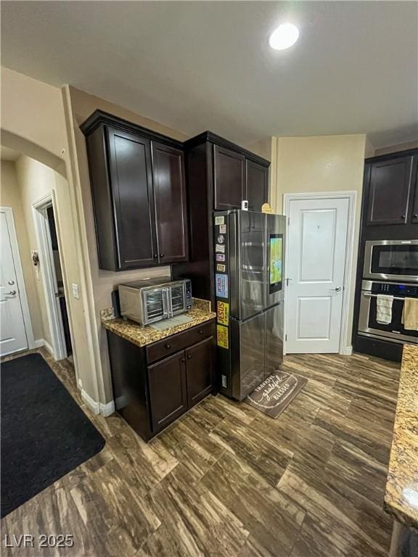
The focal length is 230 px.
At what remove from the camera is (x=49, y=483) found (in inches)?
63.7

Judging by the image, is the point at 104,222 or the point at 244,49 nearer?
the point at 244,49

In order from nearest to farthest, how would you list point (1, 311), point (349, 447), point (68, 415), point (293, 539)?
1. point (293, 539)
2. point (349, 447)
3. point (68, 415)
4. point (1, 311)

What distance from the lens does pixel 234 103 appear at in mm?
2068

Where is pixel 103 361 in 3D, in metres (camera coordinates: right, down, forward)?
(-0.97, 0.76, 2.12)

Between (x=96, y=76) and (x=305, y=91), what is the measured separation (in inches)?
64.5

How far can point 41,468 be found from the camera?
1726 mm

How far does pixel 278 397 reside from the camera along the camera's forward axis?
7.82ft

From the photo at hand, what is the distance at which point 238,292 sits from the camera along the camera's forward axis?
2.12 metres

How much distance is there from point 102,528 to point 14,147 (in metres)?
2.65

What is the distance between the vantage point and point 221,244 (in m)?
2.14

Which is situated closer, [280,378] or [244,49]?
[244,49]

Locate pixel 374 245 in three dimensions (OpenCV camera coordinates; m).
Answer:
(2.05, -0.41, 2.87)

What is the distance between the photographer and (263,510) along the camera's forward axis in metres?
1.41

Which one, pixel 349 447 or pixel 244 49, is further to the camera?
pixel 349 447

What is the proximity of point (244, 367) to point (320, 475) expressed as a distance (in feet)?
3.07

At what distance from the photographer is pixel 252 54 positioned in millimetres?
1513

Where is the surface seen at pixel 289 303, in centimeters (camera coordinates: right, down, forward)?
(109, 34, 312)

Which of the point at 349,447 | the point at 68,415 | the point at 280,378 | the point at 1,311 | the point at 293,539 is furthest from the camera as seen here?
the point at 1,311

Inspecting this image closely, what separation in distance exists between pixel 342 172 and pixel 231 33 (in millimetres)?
2077

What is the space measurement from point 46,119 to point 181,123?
1213 millimetres

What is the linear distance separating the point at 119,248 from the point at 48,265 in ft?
6.04

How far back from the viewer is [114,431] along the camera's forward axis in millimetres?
2020
